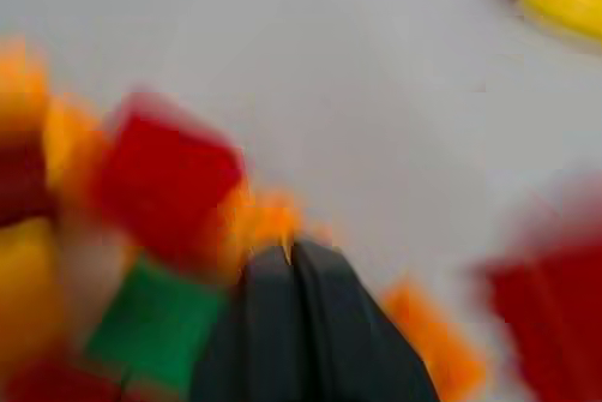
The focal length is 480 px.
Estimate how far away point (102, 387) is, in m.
0.112
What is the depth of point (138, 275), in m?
0.130
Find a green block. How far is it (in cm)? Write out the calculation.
Location: (144, 337)
Endpoints: (132, 379), (175, 274)
Size in the image = √((175 - 132)² + (379 - 274)²) = 113 px
Physical size ≈ 3.0 cm
Depth = focal length · physical size / size in the image = 480 · 3.0 / 113 = 12.7 cm
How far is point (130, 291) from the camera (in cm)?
12.8
